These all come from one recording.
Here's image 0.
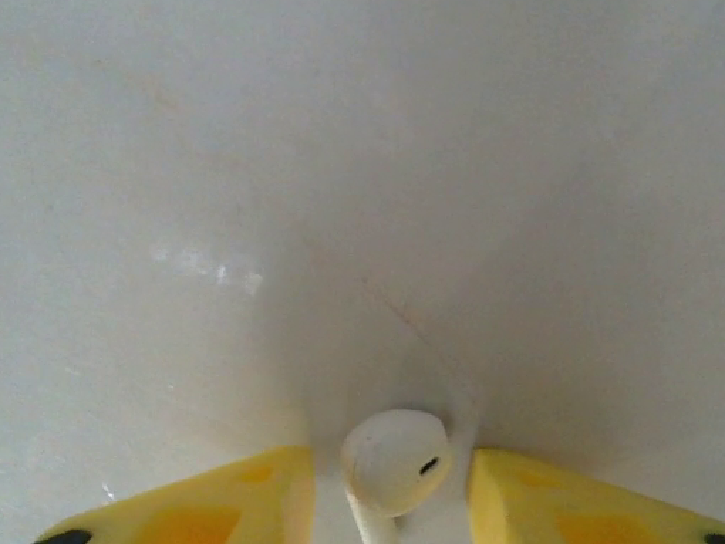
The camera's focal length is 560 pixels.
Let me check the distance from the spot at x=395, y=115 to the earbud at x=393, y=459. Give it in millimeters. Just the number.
49

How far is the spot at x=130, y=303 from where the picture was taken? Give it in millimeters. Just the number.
91

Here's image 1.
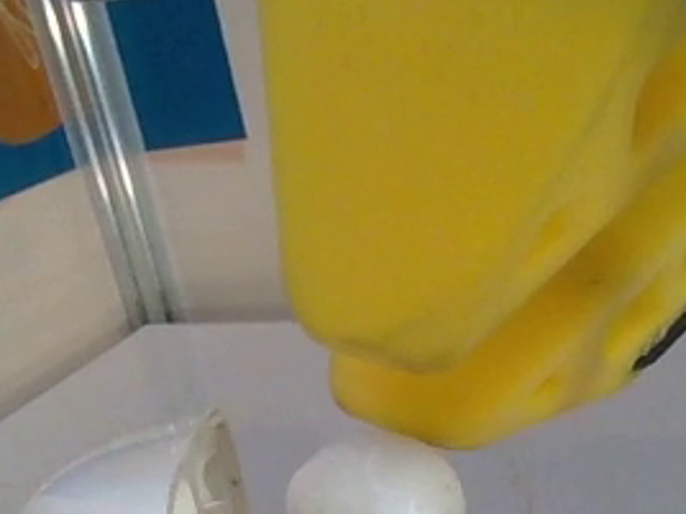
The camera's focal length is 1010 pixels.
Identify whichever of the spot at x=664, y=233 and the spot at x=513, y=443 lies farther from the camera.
spot at x=513, y=443

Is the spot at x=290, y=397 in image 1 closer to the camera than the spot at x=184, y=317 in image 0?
nope

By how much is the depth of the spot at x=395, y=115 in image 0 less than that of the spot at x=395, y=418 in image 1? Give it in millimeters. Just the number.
21

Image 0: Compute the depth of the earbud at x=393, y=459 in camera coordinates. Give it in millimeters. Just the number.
82

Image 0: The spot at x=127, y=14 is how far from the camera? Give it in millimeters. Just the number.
72

